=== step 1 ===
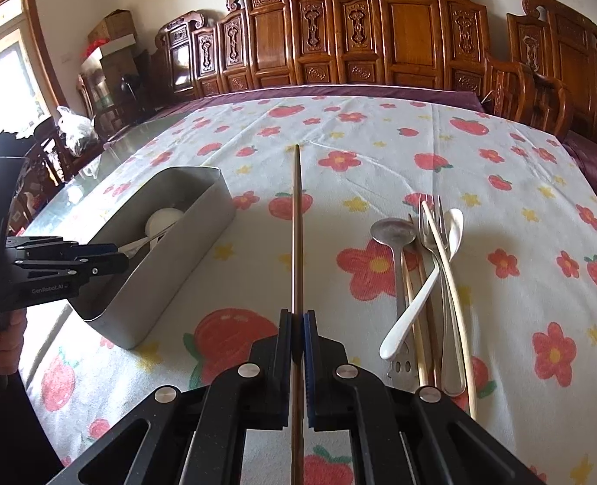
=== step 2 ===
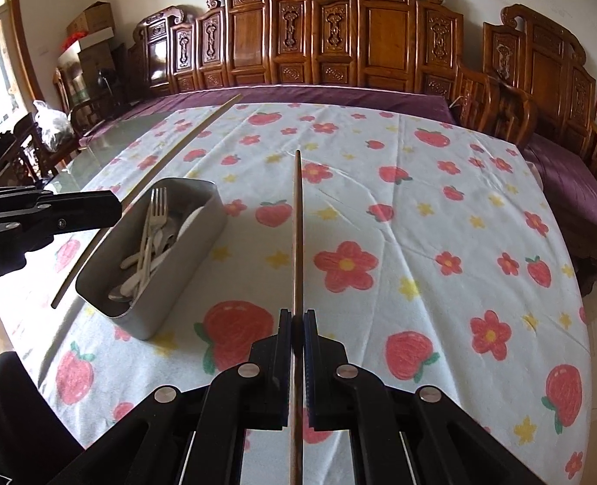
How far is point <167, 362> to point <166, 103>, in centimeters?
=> 152.1
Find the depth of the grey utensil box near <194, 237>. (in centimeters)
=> 28.9
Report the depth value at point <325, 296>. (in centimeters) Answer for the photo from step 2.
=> 26.8
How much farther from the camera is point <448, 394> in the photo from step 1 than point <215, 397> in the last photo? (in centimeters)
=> 7.0
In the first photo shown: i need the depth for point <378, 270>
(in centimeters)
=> 21.6
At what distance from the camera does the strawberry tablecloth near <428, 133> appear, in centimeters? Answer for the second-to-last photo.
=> 37.7
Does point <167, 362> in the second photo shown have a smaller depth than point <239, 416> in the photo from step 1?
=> No
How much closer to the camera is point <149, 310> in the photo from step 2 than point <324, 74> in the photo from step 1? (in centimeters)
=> 87.1
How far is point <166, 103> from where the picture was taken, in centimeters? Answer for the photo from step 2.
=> 125.6
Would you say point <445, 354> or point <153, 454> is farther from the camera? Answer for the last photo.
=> point <445, 354>
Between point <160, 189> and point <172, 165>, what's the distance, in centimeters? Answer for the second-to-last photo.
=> 16.7
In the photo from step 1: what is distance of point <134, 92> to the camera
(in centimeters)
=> 139.1
